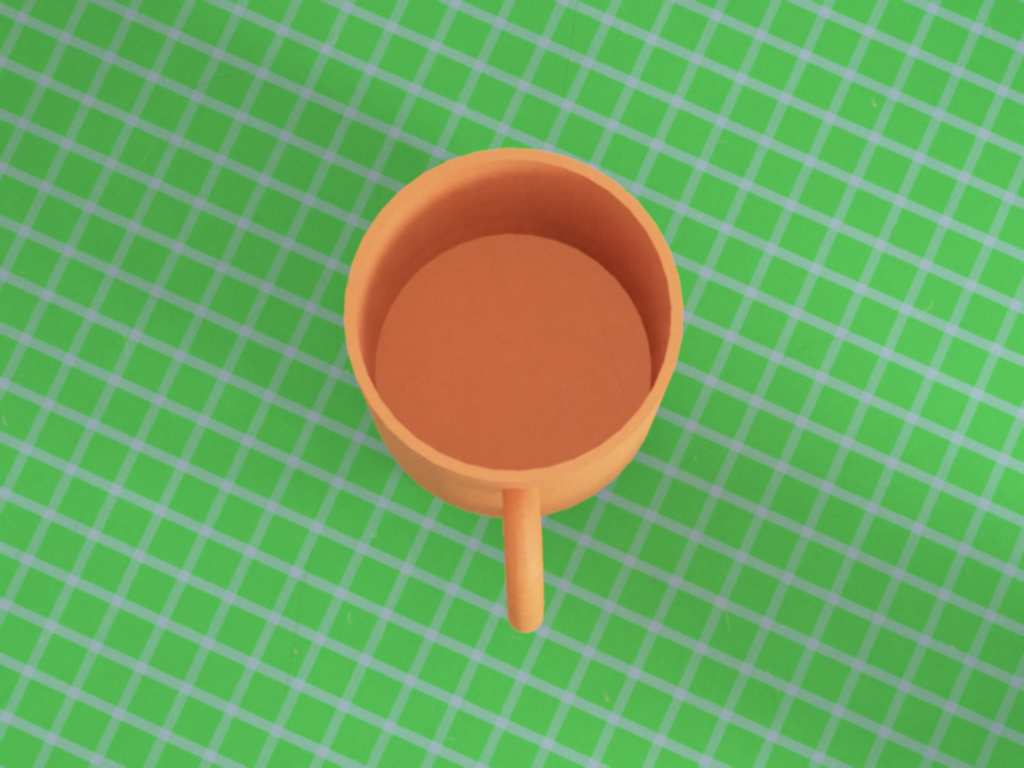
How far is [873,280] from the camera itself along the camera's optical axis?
81.6 cm

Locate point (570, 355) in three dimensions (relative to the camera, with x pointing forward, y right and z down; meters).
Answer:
(0.809, 0.018, -0.009)

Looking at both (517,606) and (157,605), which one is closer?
(517,606)

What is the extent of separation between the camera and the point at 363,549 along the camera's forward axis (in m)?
0.805

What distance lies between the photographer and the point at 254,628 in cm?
80.1

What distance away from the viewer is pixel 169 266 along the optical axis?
0.816 m

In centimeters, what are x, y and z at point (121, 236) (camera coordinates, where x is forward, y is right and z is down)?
(81.8, -11.9, -4.5)

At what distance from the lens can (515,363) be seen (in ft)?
2.652

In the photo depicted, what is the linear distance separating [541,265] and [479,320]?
0.025m

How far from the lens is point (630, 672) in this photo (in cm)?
80.0

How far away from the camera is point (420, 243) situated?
2.547 ft

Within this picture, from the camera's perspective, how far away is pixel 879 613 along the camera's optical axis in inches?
31.58

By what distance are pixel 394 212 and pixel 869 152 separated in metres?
0.181

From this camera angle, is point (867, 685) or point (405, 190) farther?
point (867, 685)

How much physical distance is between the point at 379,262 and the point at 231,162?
0.334ft

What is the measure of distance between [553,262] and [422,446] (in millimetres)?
128

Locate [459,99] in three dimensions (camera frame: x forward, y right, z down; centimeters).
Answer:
(82.4, -1.6, -8.7)

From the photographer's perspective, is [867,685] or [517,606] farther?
[867,685]

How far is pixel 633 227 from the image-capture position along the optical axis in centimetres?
72.4

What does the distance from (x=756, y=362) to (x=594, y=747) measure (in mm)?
125

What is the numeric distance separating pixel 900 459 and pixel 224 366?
205 millimetres
